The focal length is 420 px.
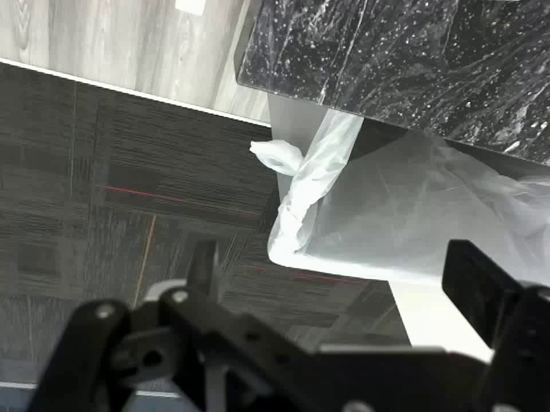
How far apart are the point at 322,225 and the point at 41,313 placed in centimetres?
212.1

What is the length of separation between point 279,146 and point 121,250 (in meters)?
1.52

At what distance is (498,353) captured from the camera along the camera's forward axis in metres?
0.09

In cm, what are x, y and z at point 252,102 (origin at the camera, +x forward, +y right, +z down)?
(139.6, -7.7, -34.4)

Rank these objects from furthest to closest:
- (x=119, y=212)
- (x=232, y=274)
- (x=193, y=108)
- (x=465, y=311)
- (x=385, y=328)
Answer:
(x=385, y=328), (x=232, y=274), (x=119, y=212), (x=193, y=108), (x=465, y=311)

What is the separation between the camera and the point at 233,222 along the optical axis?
6.050ft

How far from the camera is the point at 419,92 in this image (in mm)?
315

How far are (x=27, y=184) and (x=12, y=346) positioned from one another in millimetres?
1415

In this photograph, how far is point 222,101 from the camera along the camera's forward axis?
4.520ft

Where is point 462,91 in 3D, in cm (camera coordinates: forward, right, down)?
(31.8, 13.7, -8.4)

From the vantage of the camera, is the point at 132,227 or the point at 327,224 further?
the point at 132,227

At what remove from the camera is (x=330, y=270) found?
646mm

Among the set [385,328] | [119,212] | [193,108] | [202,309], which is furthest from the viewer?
[385,328]

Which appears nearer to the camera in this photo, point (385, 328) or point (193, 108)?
point (193, 108)

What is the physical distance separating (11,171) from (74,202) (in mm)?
248

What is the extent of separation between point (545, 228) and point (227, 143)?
104.4 cm

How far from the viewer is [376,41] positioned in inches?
11.13

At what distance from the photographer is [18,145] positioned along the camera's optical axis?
141.5 centimetres

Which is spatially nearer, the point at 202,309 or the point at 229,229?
the point at 202,309

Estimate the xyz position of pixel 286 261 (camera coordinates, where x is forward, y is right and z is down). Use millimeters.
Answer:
(621, 16, 81)

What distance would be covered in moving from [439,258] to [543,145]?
1.085ft

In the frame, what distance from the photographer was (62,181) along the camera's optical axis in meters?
1.55

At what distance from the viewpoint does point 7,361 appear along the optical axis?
2557mm
